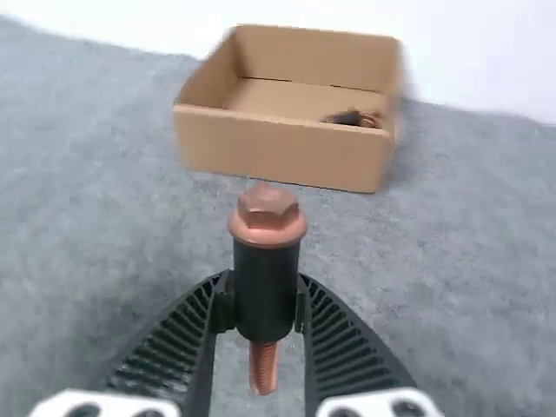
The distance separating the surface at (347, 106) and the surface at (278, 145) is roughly 15.5 cm.
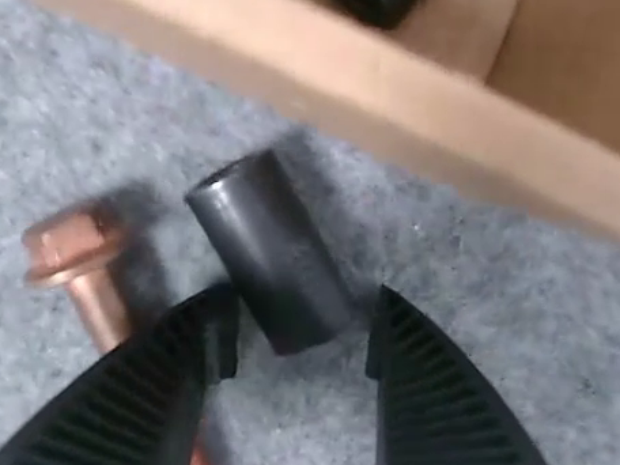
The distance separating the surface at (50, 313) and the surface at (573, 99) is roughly 9.9 cm.
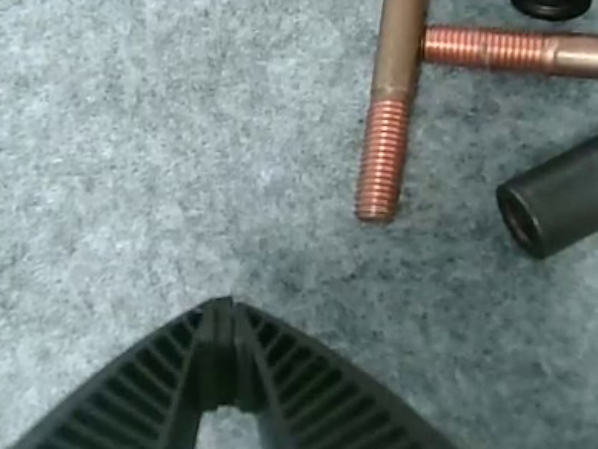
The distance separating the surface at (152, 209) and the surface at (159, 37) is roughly 4.7 cm.
